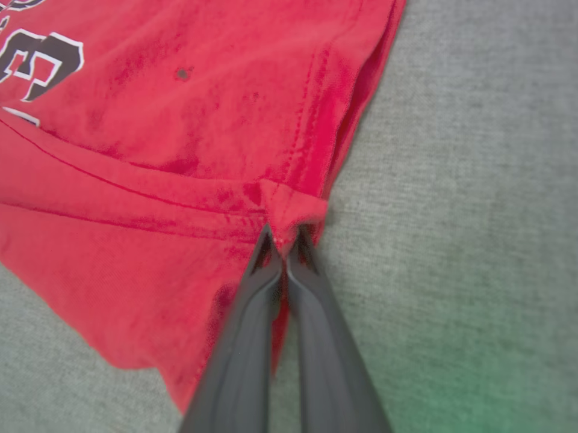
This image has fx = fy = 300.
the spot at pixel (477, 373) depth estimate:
7.8 centimetres.
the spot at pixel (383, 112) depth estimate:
9.9 centimetres.
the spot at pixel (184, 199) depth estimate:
10.6 centimetres.
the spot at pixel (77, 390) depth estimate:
10.3 centimetres.
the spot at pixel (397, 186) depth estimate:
9.2 centimetres.
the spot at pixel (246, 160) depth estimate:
10.6 centimetres.
